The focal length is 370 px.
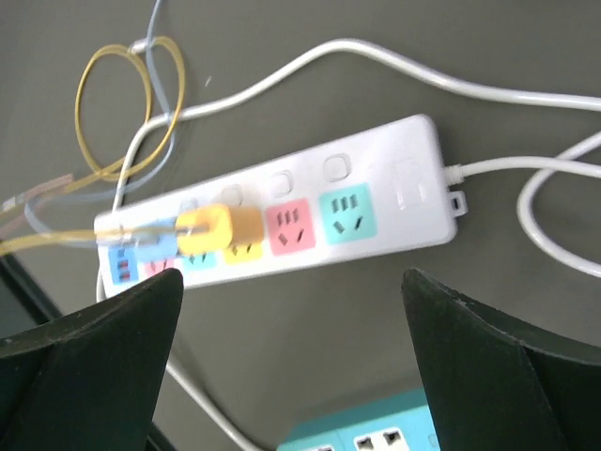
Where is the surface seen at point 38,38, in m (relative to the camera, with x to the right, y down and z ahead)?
(-0.297, -0.216, 0.413)

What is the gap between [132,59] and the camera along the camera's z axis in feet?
1.16

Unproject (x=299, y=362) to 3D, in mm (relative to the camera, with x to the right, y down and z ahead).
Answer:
(-1, 104, 286)

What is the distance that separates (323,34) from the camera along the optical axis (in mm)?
271

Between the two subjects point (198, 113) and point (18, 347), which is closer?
point (18, 347)

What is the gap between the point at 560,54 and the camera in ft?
0.69

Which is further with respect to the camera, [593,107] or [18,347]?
[593,107]

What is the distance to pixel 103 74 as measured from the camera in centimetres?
37.1

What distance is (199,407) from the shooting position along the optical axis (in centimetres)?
32.9

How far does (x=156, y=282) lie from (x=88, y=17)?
0.39 m

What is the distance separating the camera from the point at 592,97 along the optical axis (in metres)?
0.20

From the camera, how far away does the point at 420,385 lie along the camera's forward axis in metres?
0.25

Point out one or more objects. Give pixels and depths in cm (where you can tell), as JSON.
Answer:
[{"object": "yellow plug", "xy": [223, 232], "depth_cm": 22.6}, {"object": "blue plug", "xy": [142, 242]}]

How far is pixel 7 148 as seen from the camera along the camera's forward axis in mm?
445

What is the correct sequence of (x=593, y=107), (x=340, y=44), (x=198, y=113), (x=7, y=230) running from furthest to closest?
(x=7, y=230) → (x=198, y=113) → (x=340, y=44) → (x=593, y=107)

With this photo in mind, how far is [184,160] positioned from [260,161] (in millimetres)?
79

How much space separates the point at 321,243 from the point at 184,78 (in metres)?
0.20

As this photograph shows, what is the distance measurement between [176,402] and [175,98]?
0.28m
